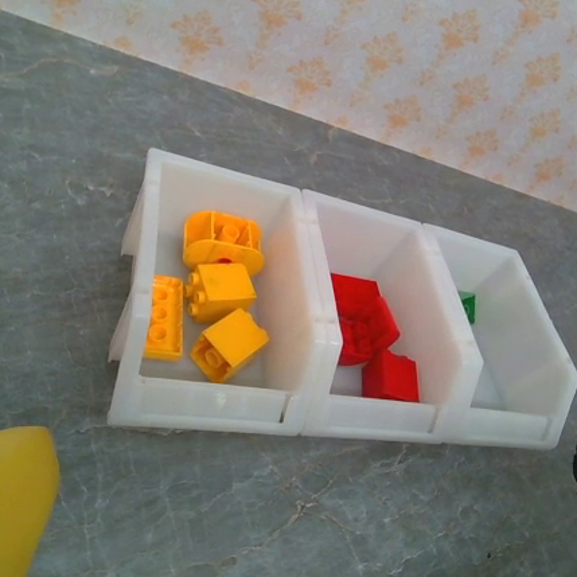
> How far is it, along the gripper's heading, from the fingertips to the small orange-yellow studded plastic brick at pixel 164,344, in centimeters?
22.3
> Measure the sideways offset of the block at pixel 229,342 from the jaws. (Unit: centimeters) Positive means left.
5.6
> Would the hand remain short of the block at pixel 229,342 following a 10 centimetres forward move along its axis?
Yes
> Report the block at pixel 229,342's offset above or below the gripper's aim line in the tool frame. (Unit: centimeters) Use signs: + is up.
-13.5
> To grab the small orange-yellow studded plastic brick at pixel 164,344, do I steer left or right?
left
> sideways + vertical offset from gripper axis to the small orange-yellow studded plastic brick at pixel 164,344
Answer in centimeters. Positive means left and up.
[9.9, -13.7]
